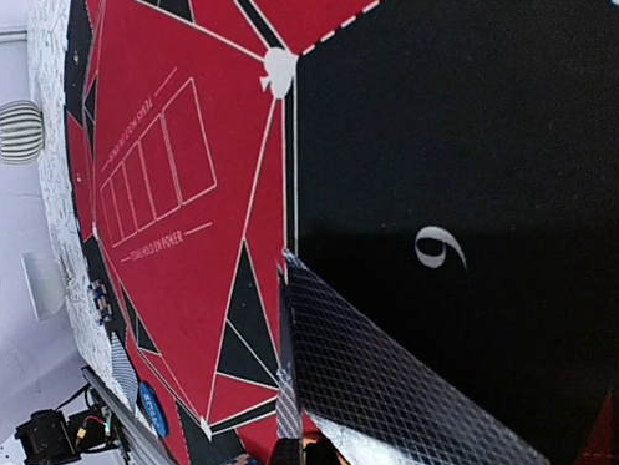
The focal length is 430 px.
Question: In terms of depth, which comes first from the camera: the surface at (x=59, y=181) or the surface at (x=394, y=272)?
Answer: surface at (x=394, y=272)

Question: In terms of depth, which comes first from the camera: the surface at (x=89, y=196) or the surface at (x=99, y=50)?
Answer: surface at (x=99, y=50)

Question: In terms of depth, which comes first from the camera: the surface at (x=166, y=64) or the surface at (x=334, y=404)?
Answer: surface at (x=334, y=404)

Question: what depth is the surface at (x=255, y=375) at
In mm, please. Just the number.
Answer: 163

